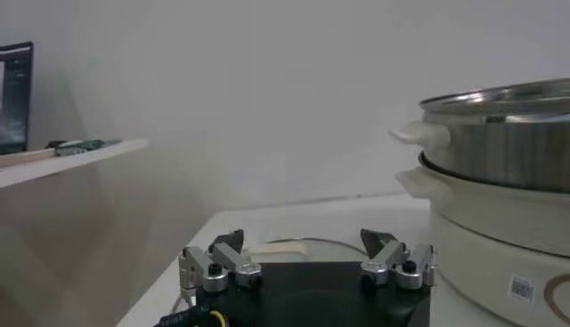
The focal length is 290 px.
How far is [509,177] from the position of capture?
0.245 metres

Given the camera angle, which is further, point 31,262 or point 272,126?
point 31,262

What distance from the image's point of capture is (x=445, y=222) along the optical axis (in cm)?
32.6

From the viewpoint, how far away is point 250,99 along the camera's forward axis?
66.1 cm

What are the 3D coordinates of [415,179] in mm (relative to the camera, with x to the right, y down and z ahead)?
(150, 15, 343)

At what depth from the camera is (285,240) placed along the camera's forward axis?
1.737 feet

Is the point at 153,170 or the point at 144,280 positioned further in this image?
the point at 144,280

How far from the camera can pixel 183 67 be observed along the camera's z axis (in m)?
0.660

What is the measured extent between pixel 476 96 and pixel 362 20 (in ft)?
0.945

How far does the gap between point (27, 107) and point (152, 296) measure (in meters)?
0.513

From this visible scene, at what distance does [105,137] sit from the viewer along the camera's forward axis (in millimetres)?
720

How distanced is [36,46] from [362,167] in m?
0.823

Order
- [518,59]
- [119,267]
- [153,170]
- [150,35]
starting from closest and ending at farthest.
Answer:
1. [518,59]
2. [150,35]
3. [153,170]
4. [119,267]

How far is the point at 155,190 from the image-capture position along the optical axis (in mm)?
738

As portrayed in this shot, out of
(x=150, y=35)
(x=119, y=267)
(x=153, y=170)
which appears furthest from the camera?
(x=119, y=267)

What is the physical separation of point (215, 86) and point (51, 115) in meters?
0.434

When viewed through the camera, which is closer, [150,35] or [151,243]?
[150,35]

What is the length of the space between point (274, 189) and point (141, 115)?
366 mm

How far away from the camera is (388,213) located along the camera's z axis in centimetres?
57.7

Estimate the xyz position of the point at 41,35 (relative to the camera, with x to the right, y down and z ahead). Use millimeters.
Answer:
(-578, -308, 680)

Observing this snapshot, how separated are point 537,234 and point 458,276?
10.6 cm

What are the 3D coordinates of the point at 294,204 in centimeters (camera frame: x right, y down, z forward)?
(1.5, 9.1, 69.2)

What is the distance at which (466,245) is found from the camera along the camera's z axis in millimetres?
301
